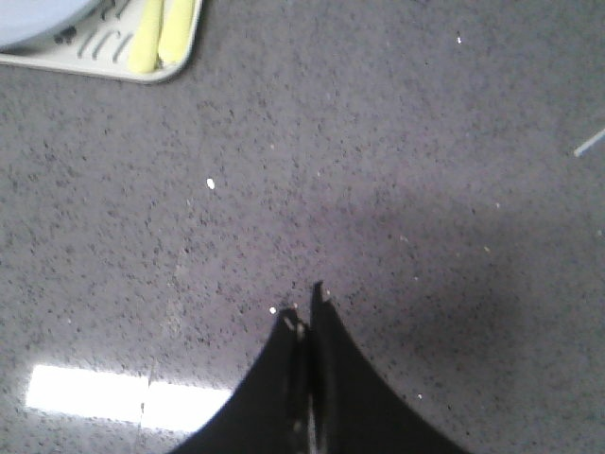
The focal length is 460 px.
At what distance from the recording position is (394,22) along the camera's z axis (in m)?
0.398

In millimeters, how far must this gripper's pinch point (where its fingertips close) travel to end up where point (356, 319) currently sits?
227

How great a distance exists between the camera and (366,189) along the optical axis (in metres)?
0.361

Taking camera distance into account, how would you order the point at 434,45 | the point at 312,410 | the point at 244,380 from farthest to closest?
the point at 434,45, the point at 312,410, the point at 244,380

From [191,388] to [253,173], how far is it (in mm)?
162

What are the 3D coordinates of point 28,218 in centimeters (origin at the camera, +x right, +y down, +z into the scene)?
(-20.1, 0.1, 35.0)

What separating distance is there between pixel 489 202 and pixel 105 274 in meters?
0.293

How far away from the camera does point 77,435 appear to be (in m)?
0.314

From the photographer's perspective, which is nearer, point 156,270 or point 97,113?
point 156,270

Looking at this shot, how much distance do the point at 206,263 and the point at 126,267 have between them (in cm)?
5.8

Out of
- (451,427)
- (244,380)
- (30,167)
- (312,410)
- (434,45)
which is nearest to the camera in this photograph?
(244,380)

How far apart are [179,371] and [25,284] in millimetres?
129

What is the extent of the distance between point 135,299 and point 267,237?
0.104 m

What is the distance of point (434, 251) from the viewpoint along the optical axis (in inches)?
13.77

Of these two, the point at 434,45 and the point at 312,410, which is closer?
the point at 312,410

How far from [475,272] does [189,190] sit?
0.224 meters

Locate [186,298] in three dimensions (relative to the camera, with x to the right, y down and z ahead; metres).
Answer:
(-0.082, 0.060, 0.338)

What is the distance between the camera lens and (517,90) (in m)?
0.384

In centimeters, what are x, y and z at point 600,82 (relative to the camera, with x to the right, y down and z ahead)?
(24.8, -11.0, 38.7)

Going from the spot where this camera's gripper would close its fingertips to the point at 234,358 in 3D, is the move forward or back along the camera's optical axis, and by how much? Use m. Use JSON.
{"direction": "forward", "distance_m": 0.212}

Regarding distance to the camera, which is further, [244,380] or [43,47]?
[43,47]

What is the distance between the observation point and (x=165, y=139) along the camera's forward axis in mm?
367

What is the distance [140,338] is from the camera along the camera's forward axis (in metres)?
0.331

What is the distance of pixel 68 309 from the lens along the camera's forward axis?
33.5 cm

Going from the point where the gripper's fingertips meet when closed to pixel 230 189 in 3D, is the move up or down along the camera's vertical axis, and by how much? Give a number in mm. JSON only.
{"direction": "up", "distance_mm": 52}

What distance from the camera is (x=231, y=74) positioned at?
38.2 centimetres

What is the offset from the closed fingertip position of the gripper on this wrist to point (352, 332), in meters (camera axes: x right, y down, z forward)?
(0.035, 0.051, 0.218)
